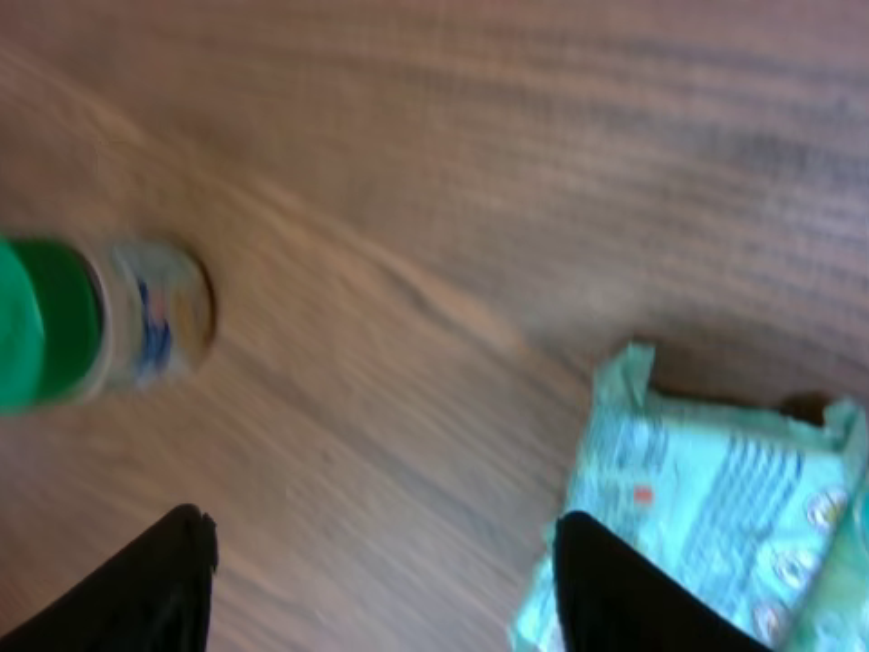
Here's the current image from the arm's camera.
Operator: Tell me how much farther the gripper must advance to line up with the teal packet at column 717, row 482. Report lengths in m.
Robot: approximately 0.054 m
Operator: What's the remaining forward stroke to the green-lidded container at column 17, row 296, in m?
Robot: approximately 0.114 m
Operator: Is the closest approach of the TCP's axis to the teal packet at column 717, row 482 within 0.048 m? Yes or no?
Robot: no
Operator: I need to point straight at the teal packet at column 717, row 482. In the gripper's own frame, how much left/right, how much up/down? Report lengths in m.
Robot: right: 0.087 m; down: 0.033 m
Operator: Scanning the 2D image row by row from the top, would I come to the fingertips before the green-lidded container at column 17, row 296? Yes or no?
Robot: no
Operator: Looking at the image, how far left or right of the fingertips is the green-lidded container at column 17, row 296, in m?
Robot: left: 0.132 m
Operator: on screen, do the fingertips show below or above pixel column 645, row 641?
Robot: above
